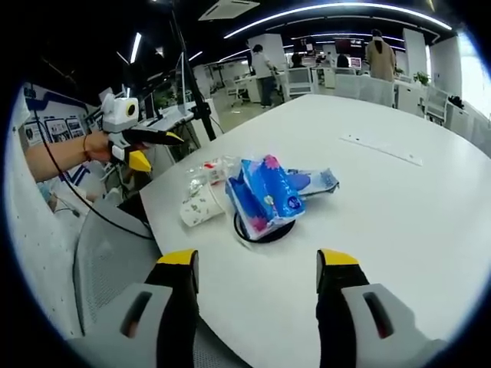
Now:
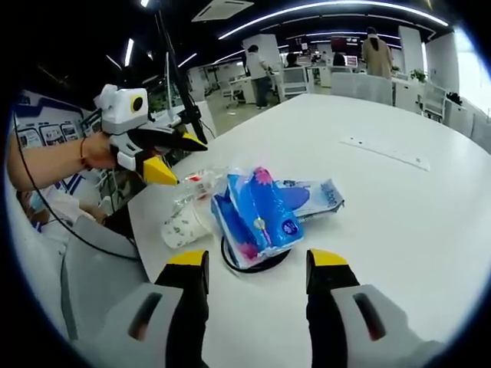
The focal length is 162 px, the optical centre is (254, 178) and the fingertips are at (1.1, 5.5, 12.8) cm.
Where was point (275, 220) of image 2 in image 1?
[282, 197]
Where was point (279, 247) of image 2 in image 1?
[285, 217]
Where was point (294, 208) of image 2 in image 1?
[297, 190]
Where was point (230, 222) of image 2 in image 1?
[243, 200]
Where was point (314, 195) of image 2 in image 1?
[315, 180]
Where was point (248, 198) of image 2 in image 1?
[259, 180]
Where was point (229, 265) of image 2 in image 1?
[241, 237]
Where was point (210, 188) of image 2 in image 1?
[223, 175]
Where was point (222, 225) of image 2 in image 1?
[235, 203]
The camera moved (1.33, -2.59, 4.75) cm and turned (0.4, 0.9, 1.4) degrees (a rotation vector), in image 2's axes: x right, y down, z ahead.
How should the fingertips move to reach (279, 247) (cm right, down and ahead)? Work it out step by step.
Same point in image 1: (285, 217)
Lens distortion: too large to triangulate
Depth ≈ 18.8 cm
Right of the camera ≈ 3.1 cm
Down from the camera ≈ 8.6 cm
From the fingertips = (right, down, depth) − fingertips = (3.1, 8.6, 18.8) − (1.1, 5.5, 12.8) = (2.0, 3.1, 6.0) cm
Would closing now pinch that exact spot? no
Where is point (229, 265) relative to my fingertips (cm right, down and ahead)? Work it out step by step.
Same point in image 1: (241, 237)
Lens distortion: too large to triangulate
Depth ≈ 20.7 cm
Right of the camera ≈ -3.6 cm
Down from the camera ≈ 12.6 cm
From the fingertips = (right, down, depth) − fingertips = (-3.6, 12.6, 20.7) − (1.1, 5.5, 12.8) = (-4.7, 7.1, 7.9) cm
Would closing now pinch that exact spot? no
